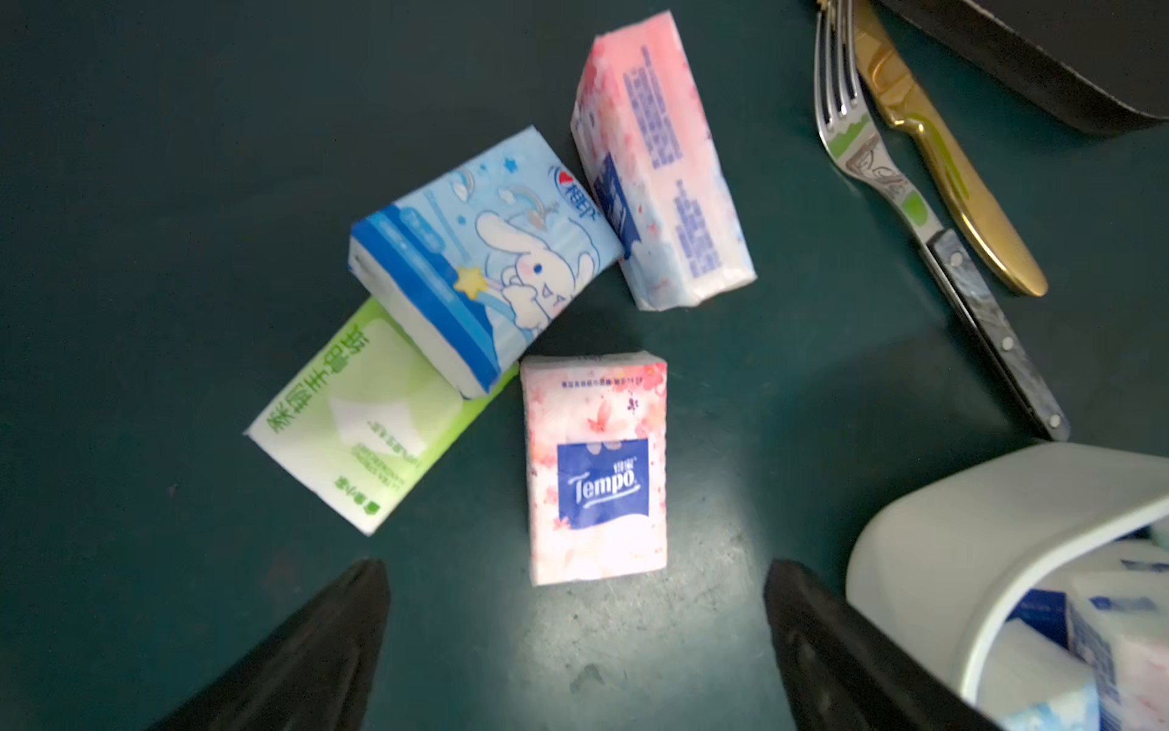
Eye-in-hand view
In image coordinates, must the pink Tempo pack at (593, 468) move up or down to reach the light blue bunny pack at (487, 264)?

Up

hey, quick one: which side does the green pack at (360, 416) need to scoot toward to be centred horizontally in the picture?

Right

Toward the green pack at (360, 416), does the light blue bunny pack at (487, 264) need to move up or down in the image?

Down

